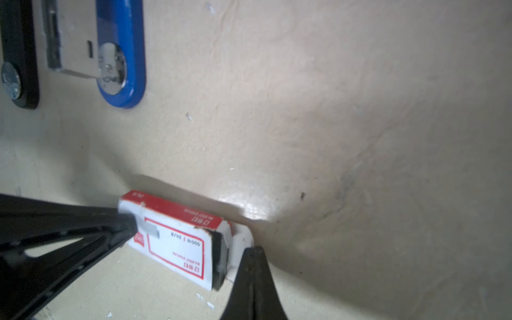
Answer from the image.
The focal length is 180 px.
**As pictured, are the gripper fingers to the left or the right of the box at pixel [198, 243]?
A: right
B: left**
A

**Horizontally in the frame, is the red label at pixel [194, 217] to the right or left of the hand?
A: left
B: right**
A

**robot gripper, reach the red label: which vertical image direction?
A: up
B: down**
A

